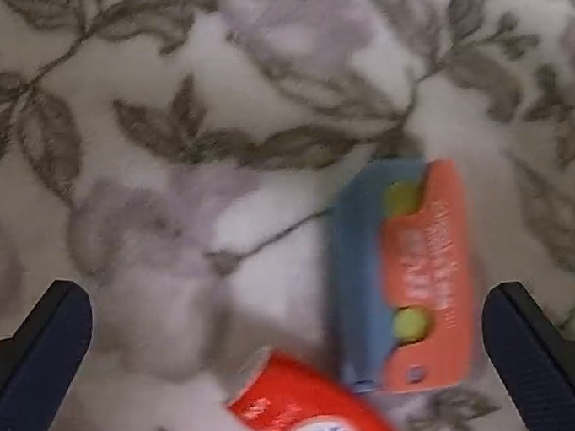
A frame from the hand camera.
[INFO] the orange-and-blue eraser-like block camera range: 14.5cm
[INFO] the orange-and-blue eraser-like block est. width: 4.1cm
